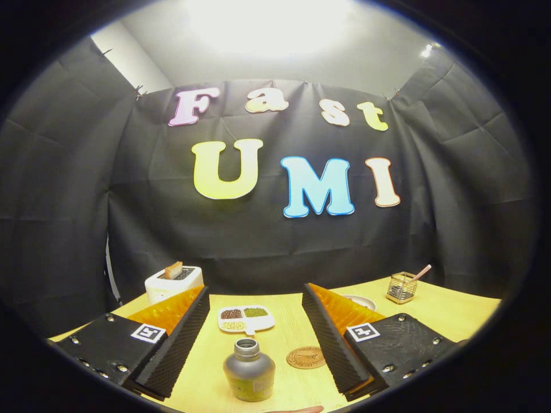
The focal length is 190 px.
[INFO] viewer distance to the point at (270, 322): 42.5cm
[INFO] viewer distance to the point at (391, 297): 45.9cm
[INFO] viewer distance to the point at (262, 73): 115.5cm
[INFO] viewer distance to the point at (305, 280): 70.9cm
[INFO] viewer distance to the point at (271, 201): 74.2cm
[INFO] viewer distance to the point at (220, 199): 71.7cm
